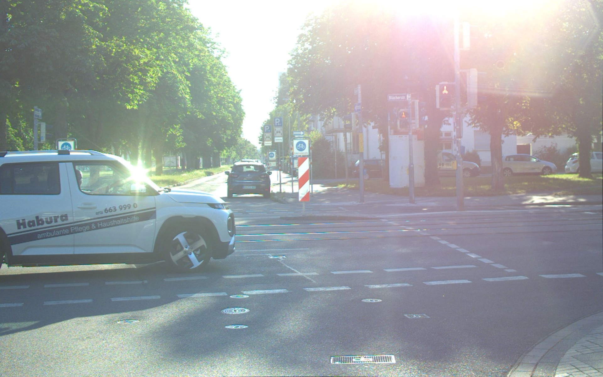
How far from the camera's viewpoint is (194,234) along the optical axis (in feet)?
44.9

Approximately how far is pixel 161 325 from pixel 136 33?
36.3 m

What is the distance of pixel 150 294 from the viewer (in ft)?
39.0

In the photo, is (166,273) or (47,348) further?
(166,273)

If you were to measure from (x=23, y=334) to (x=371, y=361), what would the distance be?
3285mm

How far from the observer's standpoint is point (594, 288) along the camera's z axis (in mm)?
11834

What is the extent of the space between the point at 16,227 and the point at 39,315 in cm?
281

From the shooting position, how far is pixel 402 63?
38.0 meters

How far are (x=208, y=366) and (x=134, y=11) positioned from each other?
39.5 meters

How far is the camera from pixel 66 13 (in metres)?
37.6

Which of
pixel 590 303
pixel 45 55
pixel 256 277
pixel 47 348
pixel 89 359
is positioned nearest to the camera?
pixel 89 359

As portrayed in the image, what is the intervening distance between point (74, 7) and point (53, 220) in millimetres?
25949

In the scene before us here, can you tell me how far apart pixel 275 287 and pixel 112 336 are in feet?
10.4

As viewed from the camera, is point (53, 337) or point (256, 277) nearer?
point (53, 337)

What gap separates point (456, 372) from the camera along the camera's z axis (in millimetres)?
7681

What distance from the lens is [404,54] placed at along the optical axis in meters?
37.1

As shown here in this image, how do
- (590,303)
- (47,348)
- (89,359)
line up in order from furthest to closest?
(590,303) → (47,348) → (89,359)

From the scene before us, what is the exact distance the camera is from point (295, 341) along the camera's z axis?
9.11 metres

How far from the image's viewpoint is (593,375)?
7.43 m

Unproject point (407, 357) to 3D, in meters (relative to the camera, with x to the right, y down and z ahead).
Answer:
(0.83, 1.32, 8.25)

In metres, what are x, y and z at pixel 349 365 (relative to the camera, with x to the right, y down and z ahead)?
(0.38, 1.35, 8.13)

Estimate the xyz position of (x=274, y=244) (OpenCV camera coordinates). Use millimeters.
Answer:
(-392, 949, 17159)

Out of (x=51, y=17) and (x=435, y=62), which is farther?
(x=51, y=17)
